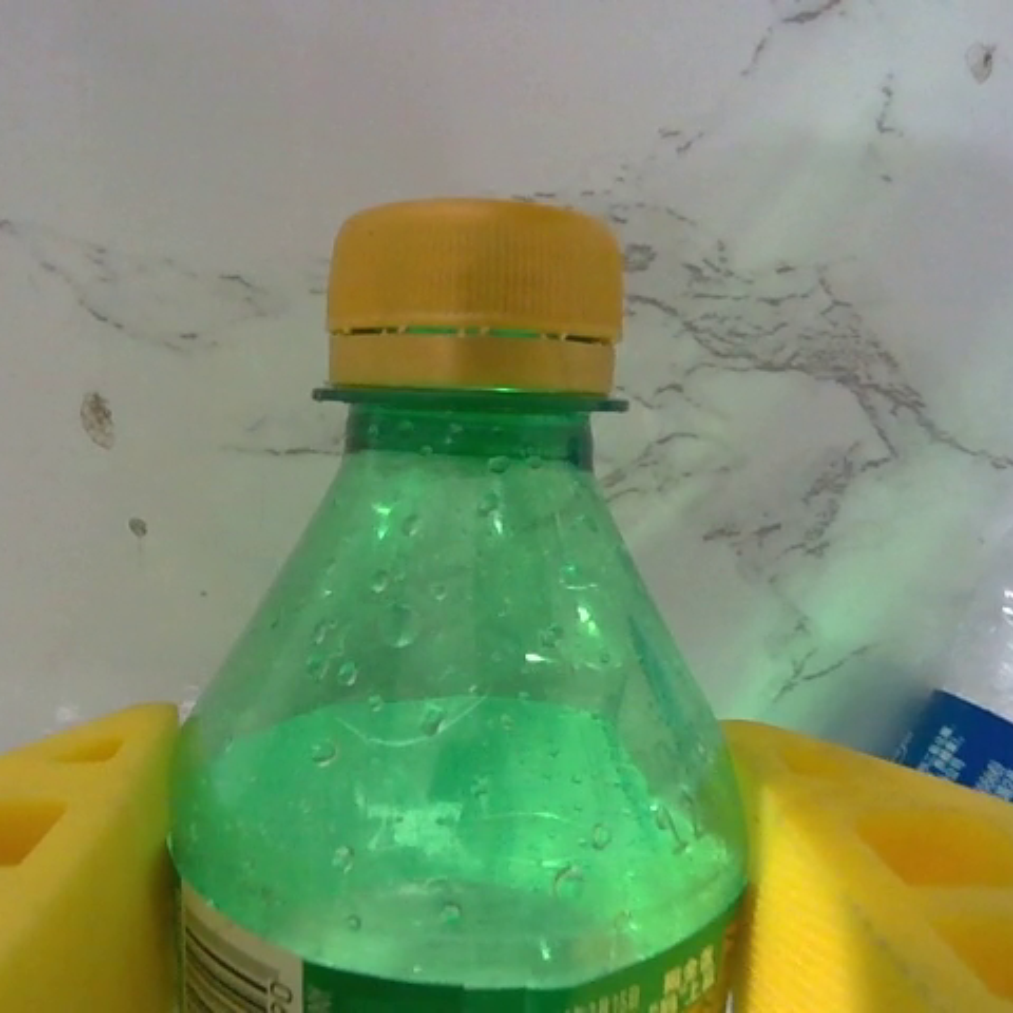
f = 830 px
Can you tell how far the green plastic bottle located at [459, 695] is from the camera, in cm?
~7.2 centimetres
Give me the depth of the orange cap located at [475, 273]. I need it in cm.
~7.7 centimetres
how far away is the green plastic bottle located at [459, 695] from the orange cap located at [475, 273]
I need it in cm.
~3.8 centimetres
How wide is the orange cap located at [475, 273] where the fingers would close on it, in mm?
~18 millimetres
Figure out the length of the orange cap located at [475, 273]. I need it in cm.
~3.0 centimetres
